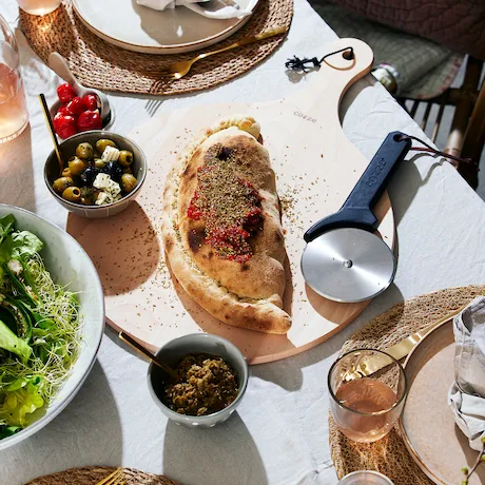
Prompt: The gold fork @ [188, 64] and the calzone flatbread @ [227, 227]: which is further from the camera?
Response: the gold fork

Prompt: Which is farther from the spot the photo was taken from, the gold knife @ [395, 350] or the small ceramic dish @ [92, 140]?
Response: the small ceramic dish

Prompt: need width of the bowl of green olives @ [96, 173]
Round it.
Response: approx. 12 centimetres

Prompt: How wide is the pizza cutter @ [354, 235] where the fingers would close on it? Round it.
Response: approx. 9 centimetres

